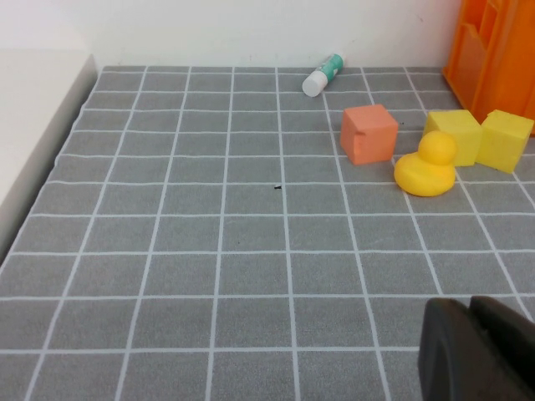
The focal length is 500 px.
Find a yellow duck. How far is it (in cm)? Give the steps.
Pixel: (424, 173)
Edge pixels: (425, 134), (425, 195)
Apparent size = 195 - 134 = 61 px
Actual size ~ 5.1 cm
Distance from the camera = focal length * actual size / apparent size = 500 * 5.1 / 61 = 41.8 cm
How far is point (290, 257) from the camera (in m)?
0.363
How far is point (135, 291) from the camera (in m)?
0.339
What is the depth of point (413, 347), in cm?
30.8
